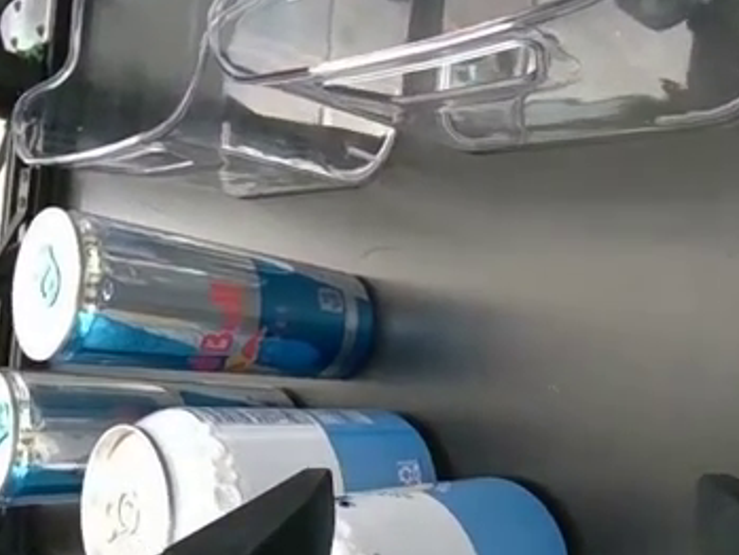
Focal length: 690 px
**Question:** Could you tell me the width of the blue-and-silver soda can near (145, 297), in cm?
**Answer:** 5.0 cm

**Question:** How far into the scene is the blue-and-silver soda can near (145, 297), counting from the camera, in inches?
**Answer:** 9.3 in

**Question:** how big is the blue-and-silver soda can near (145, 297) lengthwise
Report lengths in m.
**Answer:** 0.141 m

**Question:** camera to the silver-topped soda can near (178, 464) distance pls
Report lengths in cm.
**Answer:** 21.1 cm

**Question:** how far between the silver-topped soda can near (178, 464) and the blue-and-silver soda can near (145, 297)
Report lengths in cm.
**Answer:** 6.3 cm

